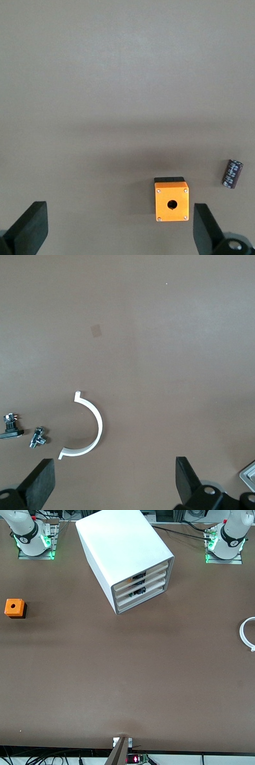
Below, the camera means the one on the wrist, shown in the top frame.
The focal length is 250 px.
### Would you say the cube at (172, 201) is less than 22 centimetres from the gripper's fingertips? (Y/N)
N

